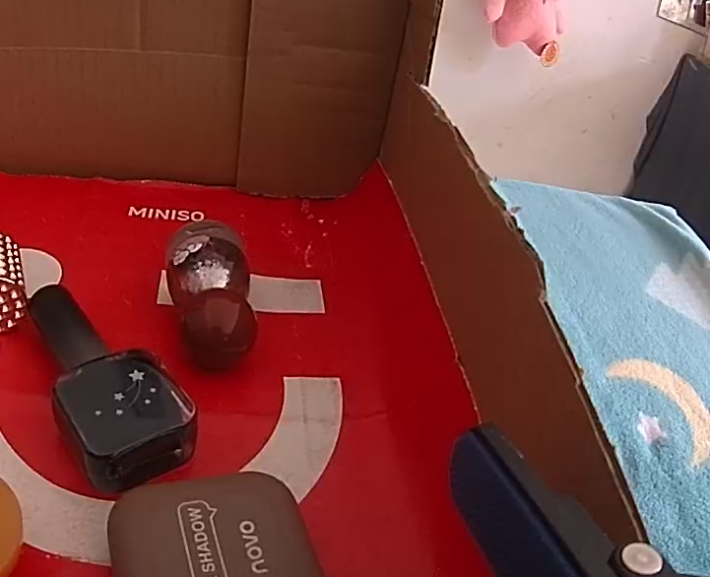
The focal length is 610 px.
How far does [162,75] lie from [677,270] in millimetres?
319

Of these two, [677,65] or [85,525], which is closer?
[85,525]

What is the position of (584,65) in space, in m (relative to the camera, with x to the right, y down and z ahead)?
(0.500, -0.442, 1.136)

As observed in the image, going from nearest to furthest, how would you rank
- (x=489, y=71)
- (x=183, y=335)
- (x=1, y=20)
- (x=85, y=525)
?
(x=85, y=525) < (x=183, y=335) < (x=1, y=20) < (x=489, y=71)

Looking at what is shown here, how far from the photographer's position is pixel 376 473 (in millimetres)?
178

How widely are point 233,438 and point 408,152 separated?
0.138 meters

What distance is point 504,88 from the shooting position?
3.796 feet

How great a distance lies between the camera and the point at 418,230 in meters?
0.233

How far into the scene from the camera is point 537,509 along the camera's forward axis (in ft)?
0.287

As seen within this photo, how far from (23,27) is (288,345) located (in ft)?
0.602

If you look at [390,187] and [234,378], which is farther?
[390,187]

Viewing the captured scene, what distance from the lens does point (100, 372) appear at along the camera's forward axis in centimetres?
15.8

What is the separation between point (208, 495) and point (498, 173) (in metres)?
1.227

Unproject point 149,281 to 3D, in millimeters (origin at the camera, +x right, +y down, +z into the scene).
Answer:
(-81, -3, 229)

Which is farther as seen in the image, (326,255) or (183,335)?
(326,255)

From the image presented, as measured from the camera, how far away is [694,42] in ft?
3.657

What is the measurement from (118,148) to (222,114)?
0.053 m

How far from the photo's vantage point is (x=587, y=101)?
1.187 m

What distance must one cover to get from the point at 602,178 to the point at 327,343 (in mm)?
1257

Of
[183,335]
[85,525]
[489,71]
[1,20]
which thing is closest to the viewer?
[85,525]

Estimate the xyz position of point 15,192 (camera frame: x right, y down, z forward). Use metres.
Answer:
(-0.159, -0.046, 0.250)

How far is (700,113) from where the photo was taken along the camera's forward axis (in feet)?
3.480

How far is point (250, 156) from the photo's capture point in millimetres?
275
